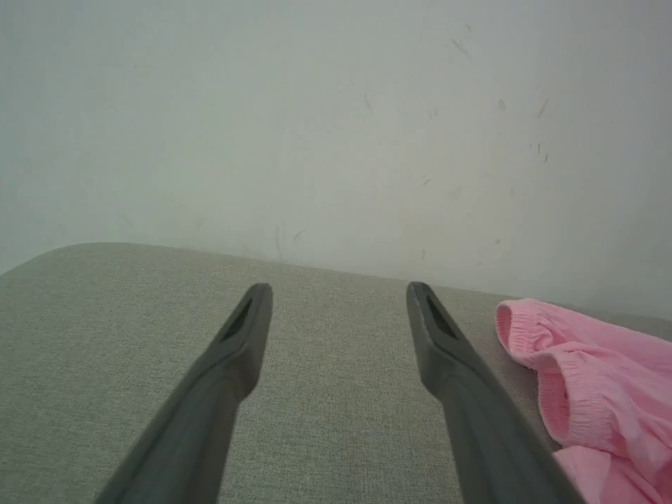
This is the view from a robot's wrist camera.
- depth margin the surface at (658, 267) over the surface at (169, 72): 3 inches
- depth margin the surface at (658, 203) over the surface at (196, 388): 19 inches
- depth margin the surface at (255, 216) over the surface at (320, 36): 5 inches
